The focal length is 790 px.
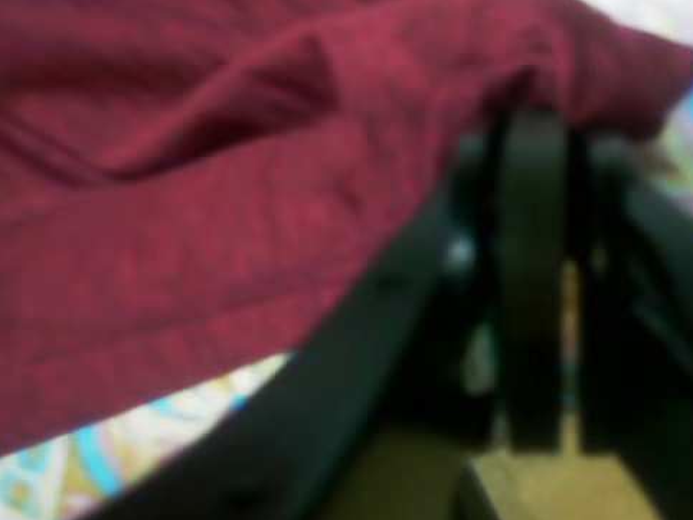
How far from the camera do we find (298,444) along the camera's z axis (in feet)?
0.22

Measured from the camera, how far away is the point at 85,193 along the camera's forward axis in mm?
173

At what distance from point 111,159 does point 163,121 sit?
0.01 meters

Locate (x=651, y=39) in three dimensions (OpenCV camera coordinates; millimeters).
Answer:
(56, -41, 135)

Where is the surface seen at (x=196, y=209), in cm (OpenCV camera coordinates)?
(-2.7, -1.0, 16.3)

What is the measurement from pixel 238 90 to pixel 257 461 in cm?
9.7

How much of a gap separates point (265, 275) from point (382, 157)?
0.110 feet

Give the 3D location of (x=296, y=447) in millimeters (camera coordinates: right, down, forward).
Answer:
(-3, 15, 67)

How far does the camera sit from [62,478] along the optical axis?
208 mm

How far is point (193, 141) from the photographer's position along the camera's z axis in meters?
0.16

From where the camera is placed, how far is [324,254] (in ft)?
0.50

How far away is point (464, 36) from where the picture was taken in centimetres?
13.1

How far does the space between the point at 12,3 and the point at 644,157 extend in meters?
0.13

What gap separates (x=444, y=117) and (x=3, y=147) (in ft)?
0.31

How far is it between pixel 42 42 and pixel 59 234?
37 mm

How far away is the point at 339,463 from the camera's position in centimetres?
6.5

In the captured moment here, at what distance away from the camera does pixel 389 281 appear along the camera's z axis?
8.8 cm

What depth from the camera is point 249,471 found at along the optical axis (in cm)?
6.6
